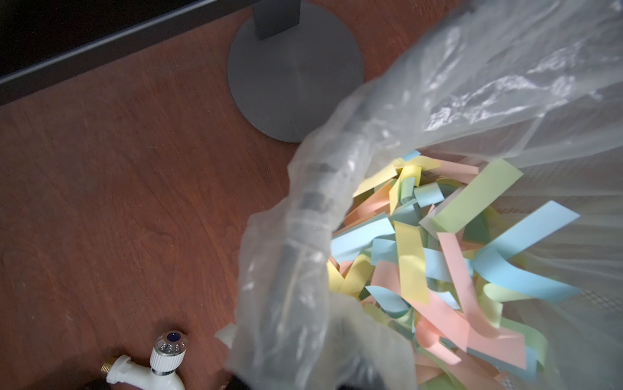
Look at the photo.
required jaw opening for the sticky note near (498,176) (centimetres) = 2.0
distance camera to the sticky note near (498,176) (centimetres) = 15.2
